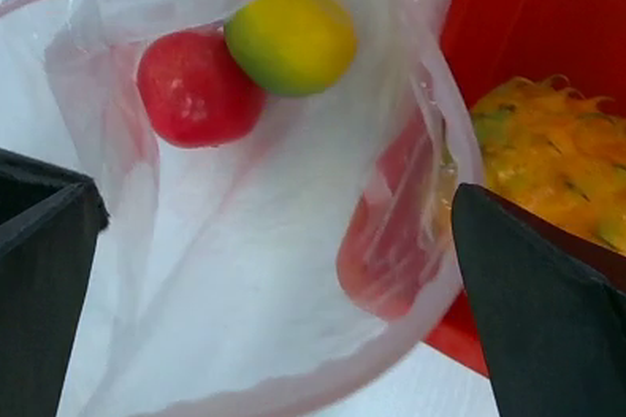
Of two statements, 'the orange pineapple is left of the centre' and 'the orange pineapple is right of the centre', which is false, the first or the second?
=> The first
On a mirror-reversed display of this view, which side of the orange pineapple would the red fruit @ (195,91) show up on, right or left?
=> Right
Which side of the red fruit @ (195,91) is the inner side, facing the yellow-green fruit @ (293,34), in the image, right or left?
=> Right
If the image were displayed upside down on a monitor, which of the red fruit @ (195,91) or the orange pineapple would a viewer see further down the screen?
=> The red fruit
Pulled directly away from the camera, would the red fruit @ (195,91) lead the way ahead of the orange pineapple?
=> Yes
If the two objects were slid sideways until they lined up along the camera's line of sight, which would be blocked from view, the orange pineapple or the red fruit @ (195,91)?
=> The red fruit
